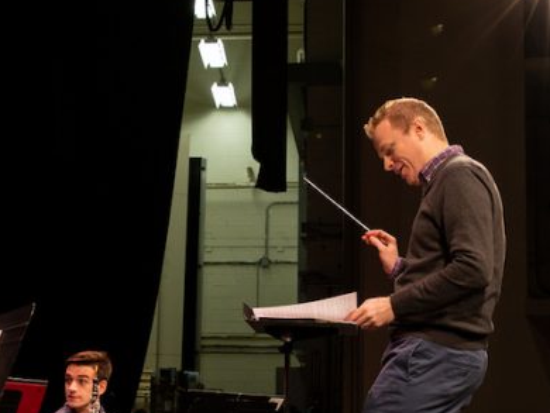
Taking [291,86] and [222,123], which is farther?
[222,123]

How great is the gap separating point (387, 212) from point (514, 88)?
2.42 feet

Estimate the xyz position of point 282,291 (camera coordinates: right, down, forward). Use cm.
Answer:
(10, 107, 1458)

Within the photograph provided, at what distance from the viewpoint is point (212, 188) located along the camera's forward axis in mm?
14914

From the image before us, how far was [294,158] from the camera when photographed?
14572mm

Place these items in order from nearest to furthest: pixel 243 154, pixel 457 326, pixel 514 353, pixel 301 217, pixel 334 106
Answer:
pixel 457 326 < pixel 514 353 < pixel 334 106 < pixel 301 217 < pixel 243 154

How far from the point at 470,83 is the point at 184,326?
9.49 m

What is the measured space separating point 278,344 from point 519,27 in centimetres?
1046

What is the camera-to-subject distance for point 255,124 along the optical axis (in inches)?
234

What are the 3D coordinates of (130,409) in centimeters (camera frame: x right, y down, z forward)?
(-128, 180, 1020)

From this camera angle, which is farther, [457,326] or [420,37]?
[420,37]

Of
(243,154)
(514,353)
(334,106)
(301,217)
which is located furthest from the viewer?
(243,154)

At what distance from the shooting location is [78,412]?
4969mm

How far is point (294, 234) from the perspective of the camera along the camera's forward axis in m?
14.8

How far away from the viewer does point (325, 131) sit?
727 centimetres

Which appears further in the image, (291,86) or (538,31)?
(291,86)

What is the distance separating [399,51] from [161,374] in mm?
7279

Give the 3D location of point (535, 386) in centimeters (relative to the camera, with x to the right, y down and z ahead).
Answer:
(99, 69, 447)

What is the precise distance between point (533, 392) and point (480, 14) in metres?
1.52

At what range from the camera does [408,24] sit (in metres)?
4.82

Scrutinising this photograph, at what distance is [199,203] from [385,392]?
1108 centimetres

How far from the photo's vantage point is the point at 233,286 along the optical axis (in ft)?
48.4

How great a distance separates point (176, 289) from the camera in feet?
48.0
